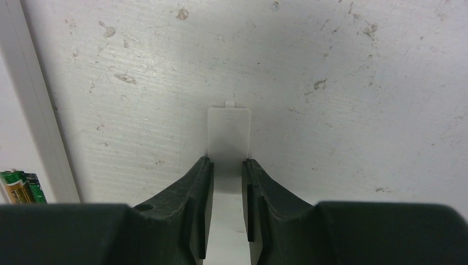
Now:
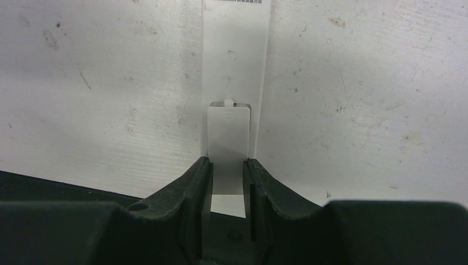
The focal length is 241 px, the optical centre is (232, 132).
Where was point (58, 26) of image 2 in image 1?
out of view
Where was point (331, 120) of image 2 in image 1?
[153, 172]
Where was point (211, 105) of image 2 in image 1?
moved
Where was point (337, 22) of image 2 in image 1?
[125, 78]
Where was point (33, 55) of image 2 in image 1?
out of view
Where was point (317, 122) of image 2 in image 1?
[139, 174]
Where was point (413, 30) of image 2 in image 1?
[212, 86]
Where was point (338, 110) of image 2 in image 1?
[157, 163]
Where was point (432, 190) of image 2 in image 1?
hidden
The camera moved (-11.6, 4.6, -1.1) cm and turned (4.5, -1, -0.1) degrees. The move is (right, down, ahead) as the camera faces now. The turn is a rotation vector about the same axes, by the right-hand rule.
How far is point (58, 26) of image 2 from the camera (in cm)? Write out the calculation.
Match in image 1: out of view, so can't triangulate
Depth by eye ≈ 14.3 cm
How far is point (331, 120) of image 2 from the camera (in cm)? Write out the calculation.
Match in image 1: (153, 172)
Lens distortion: small
Corrected for the turn = (153, 172) rotated by (-4.5, 1, 0.1) degrees = (156, 191)
Parallax in x = 156 − 331 = -175 px
Pixels from centre = 156 − 232 = -76 px
Depth = (focal length × move right − pixels from centre × move ahead) ÷ parallax = (241 × (-11.6) − (-76) × (-1.1)) ÷ (-175) = (-2795.6 − 83.6) ÷ (-175) = -2879.2 ÷ (-175) = 16.5 cm
